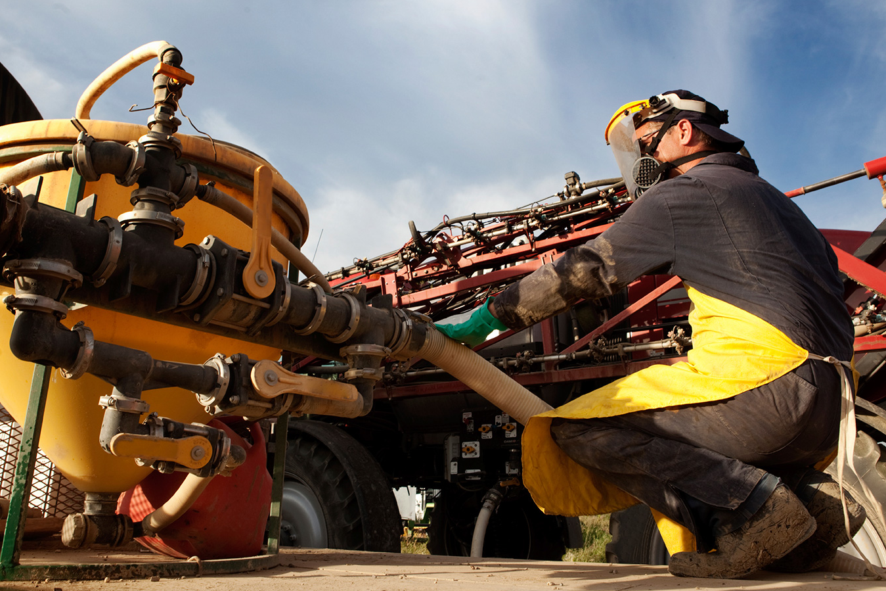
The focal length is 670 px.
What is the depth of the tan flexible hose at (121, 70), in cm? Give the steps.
Edge pixels: (74, 115), (164, 40)
Actual span ≈ 35.2 cm
Apparent span = √((164 - 74)² + (115 - 40)²) = 117 px
Depth = focal length · actual span / apparent span = 670 · 35.2 / 117 = 201.6 cm
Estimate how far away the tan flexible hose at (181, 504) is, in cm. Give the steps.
Edge pixels: (145, 534), (203, 477)
Actual span ≈ 25.8 cm
Apparent span = √((203 - 145)² + (534 - 477)²) = 81 px
Depth = focal length · actual span / apparent span = 670 · 25.8 / 81 = 213.4 cm
